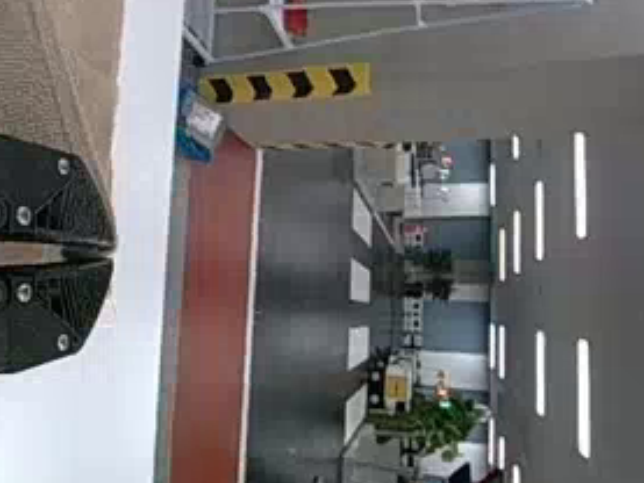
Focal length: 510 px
Relative to the camera, point (196, 12) sits at a depth of 2.16 m.
The camera's distance to point (540, 349) comes out to 7.86 m.
The 3D distance between point (196, 12) and point (549, 189) comes to 6.69 m.
In this image, the depth of point (359, 82) is roughly 2.17 m.
The segment joining point (47, 428) and point (359, 82) has a length of 2.02 m.
From the look of it, point (368, 351) is 8.58 m from the camera.
